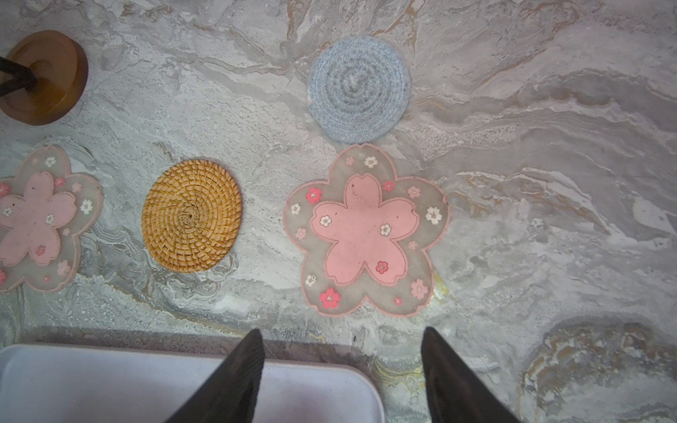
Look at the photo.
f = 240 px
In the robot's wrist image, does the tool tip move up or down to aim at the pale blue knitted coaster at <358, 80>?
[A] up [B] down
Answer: A
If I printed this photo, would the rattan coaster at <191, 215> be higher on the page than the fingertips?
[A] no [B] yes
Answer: B
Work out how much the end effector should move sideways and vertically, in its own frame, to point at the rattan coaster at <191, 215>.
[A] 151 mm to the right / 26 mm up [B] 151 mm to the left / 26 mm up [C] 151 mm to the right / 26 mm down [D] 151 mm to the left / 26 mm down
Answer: D
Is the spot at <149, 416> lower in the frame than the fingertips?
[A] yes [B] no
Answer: A
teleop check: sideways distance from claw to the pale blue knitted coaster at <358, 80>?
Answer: 18 mm to the right
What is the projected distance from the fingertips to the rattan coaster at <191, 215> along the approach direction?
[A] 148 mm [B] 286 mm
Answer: A
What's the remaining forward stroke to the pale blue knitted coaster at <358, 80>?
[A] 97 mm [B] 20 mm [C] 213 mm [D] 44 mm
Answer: C
